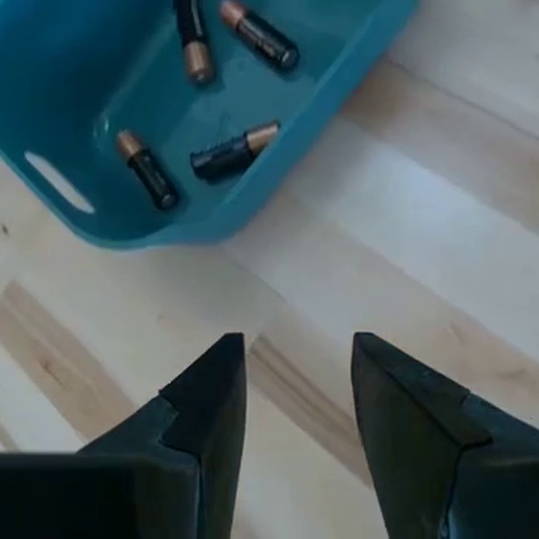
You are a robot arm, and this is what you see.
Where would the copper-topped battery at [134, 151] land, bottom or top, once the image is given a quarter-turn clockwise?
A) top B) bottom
A
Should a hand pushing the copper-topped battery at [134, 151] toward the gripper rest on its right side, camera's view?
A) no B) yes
A
